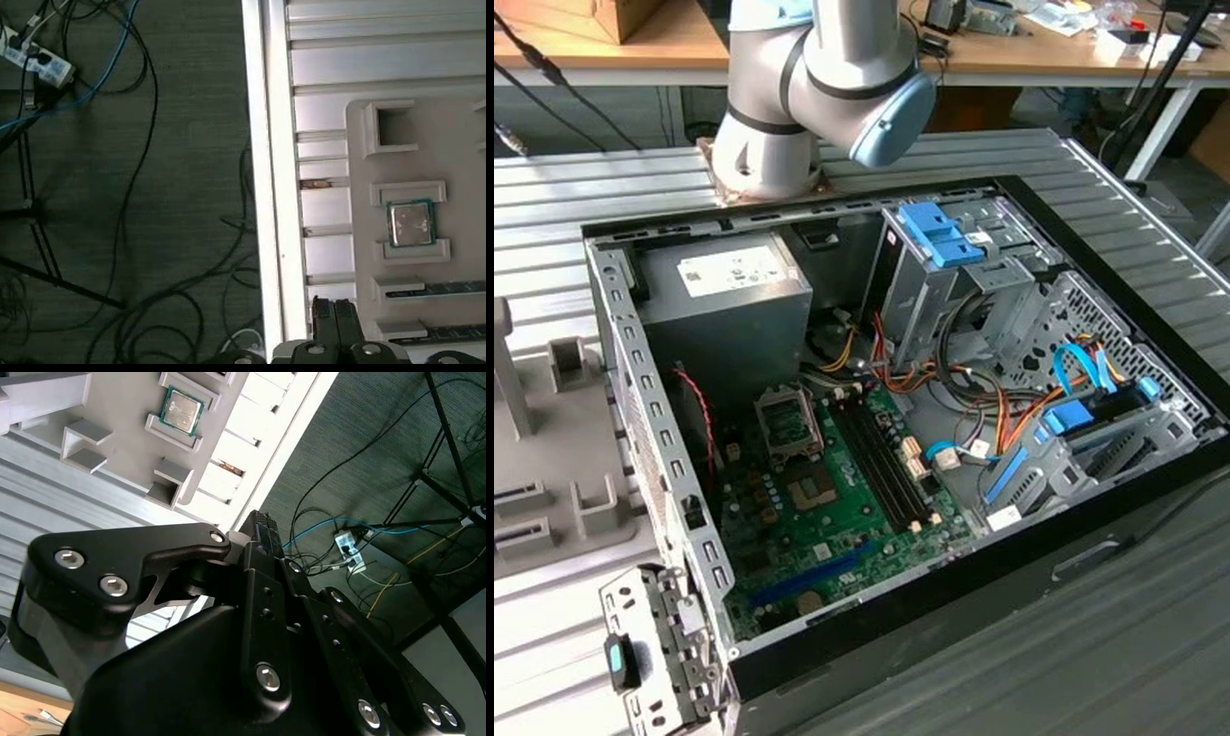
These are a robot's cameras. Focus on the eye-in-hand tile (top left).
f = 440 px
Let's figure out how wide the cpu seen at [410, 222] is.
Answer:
~3.9 centimetres.
